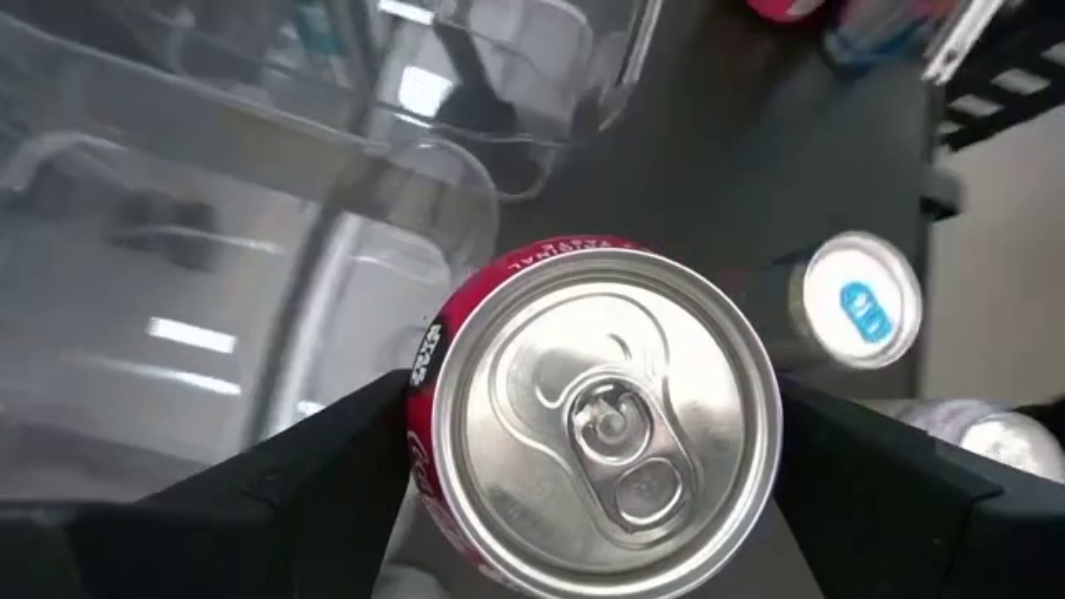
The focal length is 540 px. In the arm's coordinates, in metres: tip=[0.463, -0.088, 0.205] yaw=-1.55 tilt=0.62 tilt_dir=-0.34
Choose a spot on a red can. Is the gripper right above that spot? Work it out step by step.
Red can: pixel (594, 413)
Going straight down, the gripper lands at: (586, 399)
Offset right in the picture ~ -0.007 m
Offset up in the picture ~ -0.004 m
Picture right, in the arm's axes = (cos(yaw), sin(yaw)) = (cos(-1.55), sin(-1.55)) = (0.021, -1.000)
Picture up, in the arm's axes = (-sin(yaw), cos(yaw)) = (1.000, 0.021)
Move = offset right * picture right + offset up * picture up = -0.007 * (0.021, -1.000) + (-0.004) * (1.000, 0.021) = (-0.004, 0.007) m
Target = tip + move = (0.463, -0.088) + (-0.004, 0.007) = (0.459, -0.081) m
Distance to move = sqrt((-0.004)**2 + 0.007**2) = 0.008 m
Lined up (within 0.02 m)? 0.008 < 0.02, so yes
